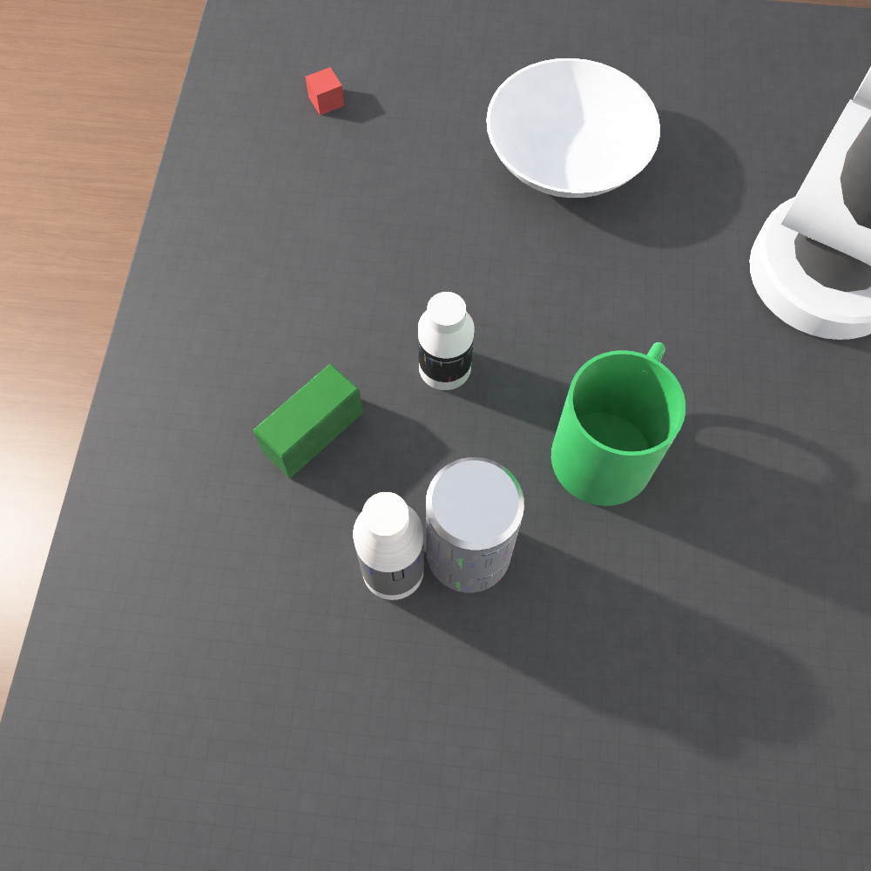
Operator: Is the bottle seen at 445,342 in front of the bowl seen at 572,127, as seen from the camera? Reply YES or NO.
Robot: YES.
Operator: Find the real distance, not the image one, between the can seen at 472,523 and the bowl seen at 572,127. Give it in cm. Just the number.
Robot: 47.2
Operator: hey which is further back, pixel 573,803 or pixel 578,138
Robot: pixel 578,138
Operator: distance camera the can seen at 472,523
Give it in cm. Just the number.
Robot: 60.5
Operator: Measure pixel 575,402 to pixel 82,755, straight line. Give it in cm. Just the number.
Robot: 45.1
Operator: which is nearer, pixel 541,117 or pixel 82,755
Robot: pixel 82,755
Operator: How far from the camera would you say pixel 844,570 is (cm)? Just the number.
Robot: 71.8
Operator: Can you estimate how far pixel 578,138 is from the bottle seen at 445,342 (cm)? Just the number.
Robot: 30.4
